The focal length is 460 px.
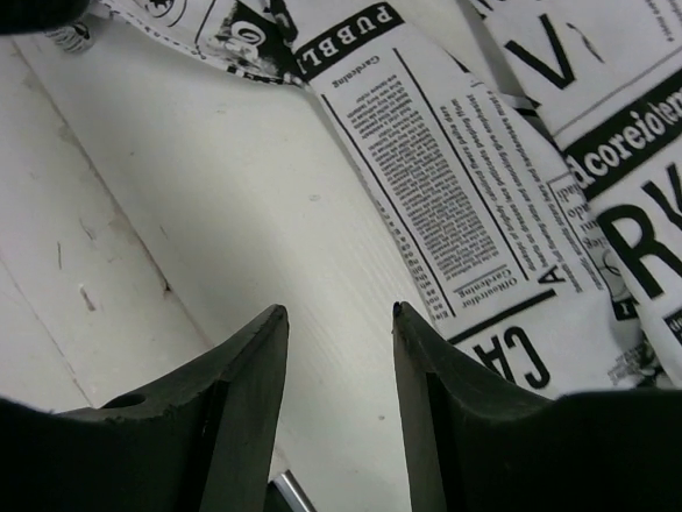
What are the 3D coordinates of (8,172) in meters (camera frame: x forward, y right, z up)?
(0.325, -0.232, 0.058)

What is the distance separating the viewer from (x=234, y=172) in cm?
30.3

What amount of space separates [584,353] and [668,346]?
0.158ft

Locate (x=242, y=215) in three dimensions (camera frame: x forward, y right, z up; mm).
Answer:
(304, -64, 26)

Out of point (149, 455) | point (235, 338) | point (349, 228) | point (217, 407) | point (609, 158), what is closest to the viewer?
point (149, 455)

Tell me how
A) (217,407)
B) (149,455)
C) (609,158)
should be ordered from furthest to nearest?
(609,158), (217,407), (149,455)

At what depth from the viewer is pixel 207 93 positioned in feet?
0.993

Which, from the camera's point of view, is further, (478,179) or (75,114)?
(75,114)

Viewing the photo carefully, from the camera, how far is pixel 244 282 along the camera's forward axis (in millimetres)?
306

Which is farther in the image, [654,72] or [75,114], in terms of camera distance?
[75,114]

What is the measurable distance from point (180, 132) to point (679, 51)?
309 mm

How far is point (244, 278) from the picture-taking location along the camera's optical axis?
30.6cm

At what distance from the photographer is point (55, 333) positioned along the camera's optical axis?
32.6 cm

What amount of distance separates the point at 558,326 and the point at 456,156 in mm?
119

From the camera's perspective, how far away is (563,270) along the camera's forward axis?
269mm

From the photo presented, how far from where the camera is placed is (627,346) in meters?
0.270

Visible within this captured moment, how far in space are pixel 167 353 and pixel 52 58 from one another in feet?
0.710

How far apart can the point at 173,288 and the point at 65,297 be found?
0.263ft

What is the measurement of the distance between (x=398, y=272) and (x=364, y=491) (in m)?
0.147

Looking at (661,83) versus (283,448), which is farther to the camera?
(283,448)

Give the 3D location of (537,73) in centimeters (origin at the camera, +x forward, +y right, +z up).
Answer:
(25.5, 11.1, 10.3)

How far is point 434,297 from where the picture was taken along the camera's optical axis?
28.6 centimetres

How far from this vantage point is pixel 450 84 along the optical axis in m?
0.260
